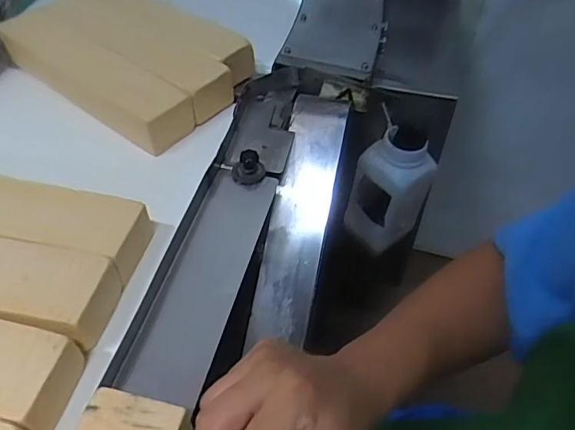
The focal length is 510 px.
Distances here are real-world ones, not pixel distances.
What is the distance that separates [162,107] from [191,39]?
130mm

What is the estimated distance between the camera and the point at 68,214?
0.530 metres

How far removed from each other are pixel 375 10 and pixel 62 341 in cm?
88.1

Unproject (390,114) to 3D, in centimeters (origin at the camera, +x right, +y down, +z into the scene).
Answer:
(16.1, -15.8, 80.0)

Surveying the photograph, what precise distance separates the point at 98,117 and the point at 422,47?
75.2 cm

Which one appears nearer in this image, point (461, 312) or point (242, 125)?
point (461, 312)

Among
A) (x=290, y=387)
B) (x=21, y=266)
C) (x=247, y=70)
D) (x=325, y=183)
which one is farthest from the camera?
(x=247, y=70)

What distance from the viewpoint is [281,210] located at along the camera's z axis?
689 millimetres

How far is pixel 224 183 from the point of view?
64.3cm

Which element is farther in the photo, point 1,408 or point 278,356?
point 1,408

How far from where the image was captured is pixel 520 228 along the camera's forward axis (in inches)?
16.83

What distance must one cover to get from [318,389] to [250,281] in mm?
403

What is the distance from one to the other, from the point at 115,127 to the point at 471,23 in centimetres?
93.4

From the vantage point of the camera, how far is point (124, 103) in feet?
2.116

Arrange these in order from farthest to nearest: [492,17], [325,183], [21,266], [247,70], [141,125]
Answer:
[492,17], [247,70], [325,183], [141,125], [21,266]

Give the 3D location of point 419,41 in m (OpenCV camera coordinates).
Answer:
(0.291, -0.383, 1.123)

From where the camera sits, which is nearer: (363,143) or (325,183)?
(325,183)

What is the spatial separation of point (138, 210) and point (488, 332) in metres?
0.356

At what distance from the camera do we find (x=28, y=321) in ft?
1.458

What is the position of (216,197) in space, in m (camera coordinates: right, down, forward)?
(-0.089, -0.022, 0.637)

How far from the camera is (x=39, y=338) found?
43.4 cm

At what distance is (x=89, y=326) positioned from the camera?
0.465 meters

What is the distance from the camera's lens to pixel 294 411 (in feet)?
0.906
